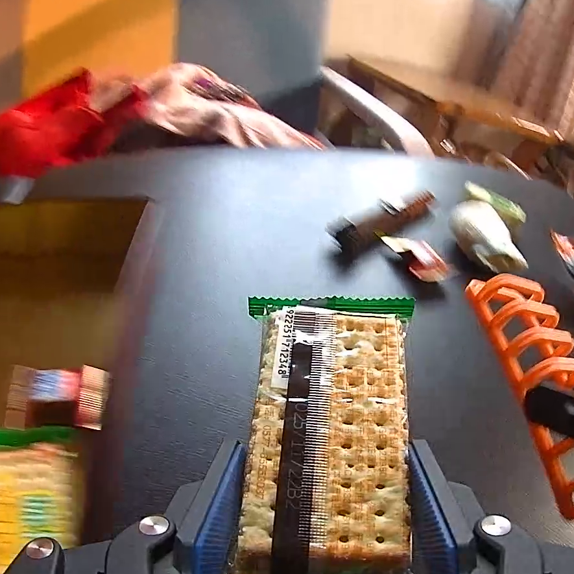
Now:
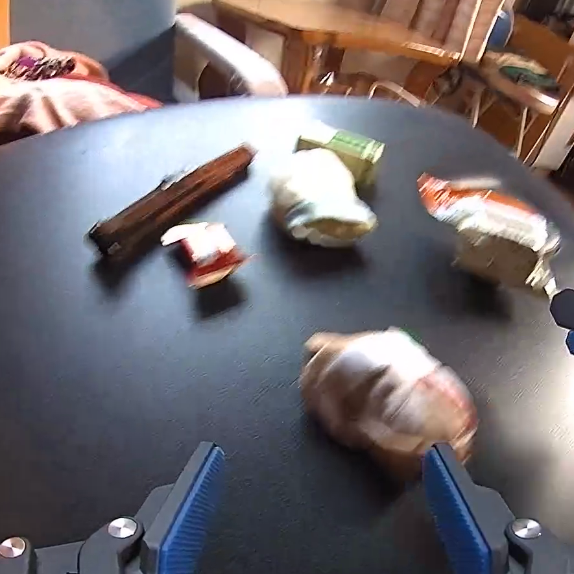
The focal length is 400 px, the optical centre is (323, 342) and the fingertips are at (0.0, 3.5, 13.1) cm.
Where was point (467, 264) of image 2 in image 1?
out of view
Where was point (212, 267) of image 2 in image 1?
[429, 269]
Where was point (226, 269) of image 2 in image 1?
[441, 274]
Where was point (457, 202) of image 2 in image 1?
out of view
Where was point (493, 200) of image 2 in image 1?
out of view
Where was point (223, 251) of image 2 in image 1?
[438, 261]
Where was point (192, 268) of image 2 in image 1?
[415, 267]
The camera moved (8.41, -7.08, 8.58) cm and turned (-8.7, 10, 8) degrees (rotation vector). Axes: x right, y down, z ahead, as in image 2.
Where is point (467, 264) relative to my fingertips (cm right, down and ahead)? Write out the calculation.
Match in image 1: out of view, so can't triangulate
Depth by eye ≈ 27.3 cm
Right of the camera ≈ 10.5 cm
Down from the camera ≈ -5.7 cm
Offset = (right, down, depth) − fingertips = (10.5, -5.7, 27.3) − (0.0, 3.5, 13.1) = (10.5, -9.2, 14.2) cm
Between the fingers? no
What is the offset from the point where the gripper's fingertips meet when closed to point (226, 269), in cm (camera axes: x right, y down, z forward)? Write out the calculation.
Match in image 1: (441, 274)
Lens distortion: small
Without the rotation = (441, 274) rotated by (8.7, -10, -8) degrees = (357, 202)
Parallax in x = 357 − 226 = 131 px
Pixels from centre = 357 − 323 = 34 px
Depth = (focal length × move right − pixels from centre × move ahead) ÷ parallax = (400 × 8.41 − 34 × 8.58) ÷ 131 = (3364 − 291.72) ÷ 131 = 3072.28 ÷ 131 = 23.5 cm
Right of the camera ≈ -5.9 cm
Down from the camera ≈ -4.4 cm
Offset = (right, down, depth) − fingertips = (-5.9, -4.4, 23.5) − (0.0, 3.5, 13.1) = (-5.9, -7.9, 10.4) cm
Between the fingers? no
